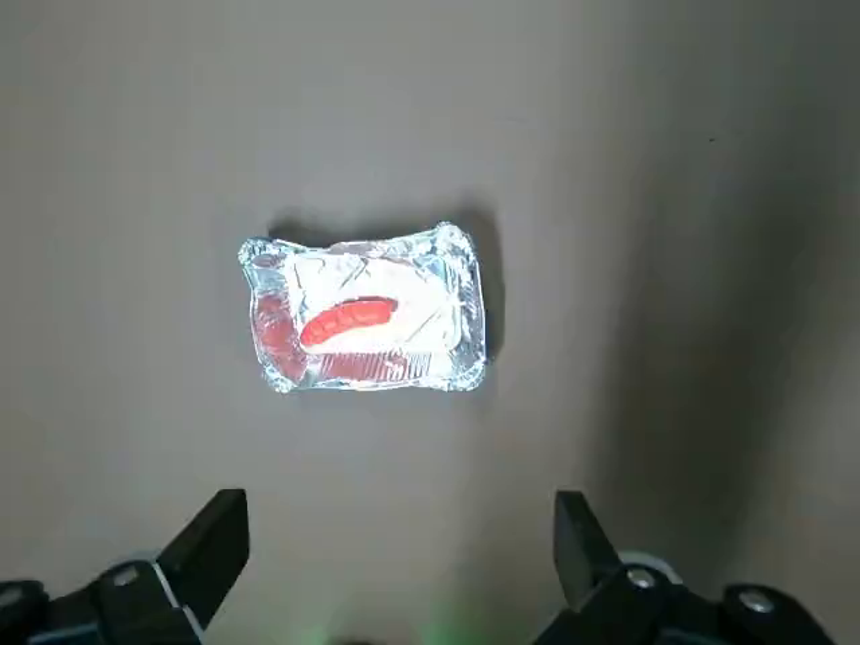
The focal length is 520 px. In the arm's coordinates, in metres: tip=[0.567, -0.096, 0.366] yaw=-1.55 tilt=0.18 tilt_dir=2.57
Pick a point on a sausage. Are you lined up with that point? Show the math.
Sausage: pixel (350, 320)
Spot straight below the gripper: (466, 284)
Gap right in the picture ≈ -0.117 m
Gap up in the picture ≈ -0.041 m
Picture right, in the arm's axes = (cos(yaw), sin(yaw)) = (cos(-1.55), sin(-1.55)) = (0.021, -1.000)
Picture up, in the arm's axes = (-sin(yaw), cos(yaw)) = (1.000, 0.021)
Move = gap right × picture right + gap up × picture up = -0.117 × (0.021, -1.000) + (-0.041) × (1.000, 0.021) = (-0.043, 0.116) m
New position = tip + move = (0.567, -0.096) + (-0.043, 0.116) = (0.524, 0.020) m
Length of the move = √((-0.043)² + 0.116²) = 0.124 m
Lined up (within 0.02 m)? 0.124 ≥ 0.02, so no
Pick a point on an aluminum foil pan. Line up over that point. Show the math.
Aluminum foil pan: pixel (464, 364)
Spot straight below the gripper: (466, 284)
Gap right in the picture ≈ -0.002 m
Gap up in the picture ≈ -0.077 m
Picture right, in the arm's axes = (cos(yaw), sin(yaw)) = (cos(-1.55), sin(-1.55)) = (0.021, -1.000)
Picture up, in the arm's axes = (-sin(yaw), cos(yaw)) = (1.000, 0.021)
Move = gap right × picture right + gap up × picture up = -0.002 × (0.021, -1.000) + (-0.077) × (1.000, 0.021) = (-0.077, 0.000) m
New position = tip + move = (0.567, -0.096) + (-0.077, 0.000) = (0.490, -0.096) m
Length of the move = √((-0.077)² + 0.000²) = 0.077 m
Already lined up (within 0.02 m)? 0.077 ≥ 0.02, so no
